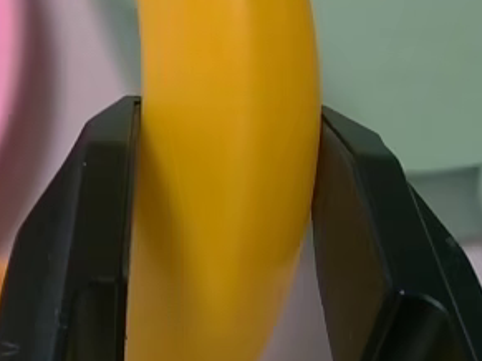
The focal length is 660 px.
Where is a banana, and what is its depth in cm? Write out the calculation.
Position in the image: (227, 146)
Opposite edges: (142, 44), (314, 34)
Span in the image = √((314 − 142)² + (44 − 34)²) = 172 px
True span ≈ 3.0 cm
Distance from the camera = focal length × true span ÷ span in the image = 660 × 3.0 ÷ 172 = 11.5 cm
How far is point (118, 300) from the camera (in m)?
0.082
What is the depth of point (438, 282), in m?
0.084
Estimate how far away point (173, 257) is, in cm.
11.9
